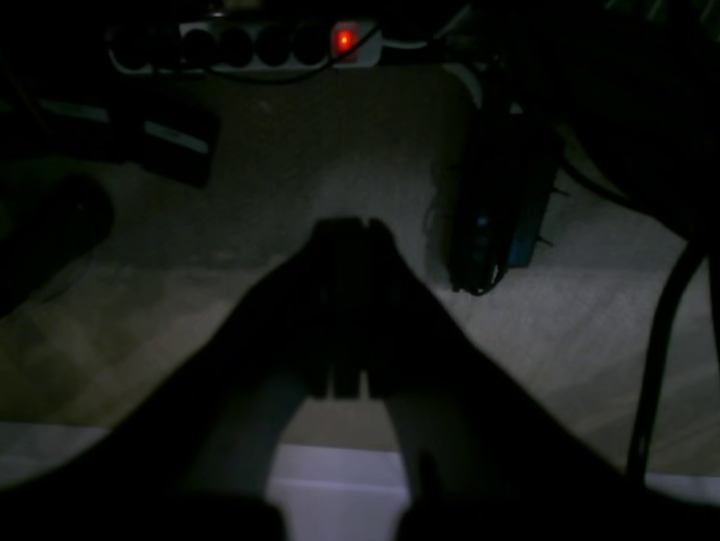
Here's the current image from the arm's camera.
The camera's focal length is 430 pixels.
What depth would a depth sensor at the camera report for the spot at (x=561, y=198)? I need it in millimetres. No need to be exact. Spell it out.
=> Six hundred seventy-six millimetres.
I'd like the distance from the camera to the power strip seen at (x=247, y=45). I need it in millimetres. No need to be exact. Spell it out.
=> Four hundred forty-two millimetres.
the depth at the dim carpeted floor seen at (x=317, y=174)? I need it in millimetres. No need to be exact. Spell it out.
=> Six hundred thirty-two millimetres.
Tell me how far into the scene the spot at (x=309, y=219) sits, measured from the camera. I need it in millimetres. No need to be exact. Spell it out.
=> Six hundred seventy-eight millimetres.
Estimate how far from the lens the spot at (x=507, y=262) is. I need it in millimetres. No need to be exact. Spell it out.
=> Six hundred sixty millimetres.
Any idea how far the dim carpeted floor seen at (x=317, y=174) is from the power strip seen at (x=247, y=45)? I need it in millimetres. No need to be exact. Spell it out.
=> Two hundred eighteen millimetres.
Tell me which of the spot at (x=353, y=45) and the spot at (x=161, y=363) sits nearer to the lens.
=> The spot at (x=353, y=45).
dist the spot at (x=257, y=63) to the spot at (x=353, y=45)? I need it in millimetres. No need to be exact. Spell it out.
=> One hundred five millimetres.
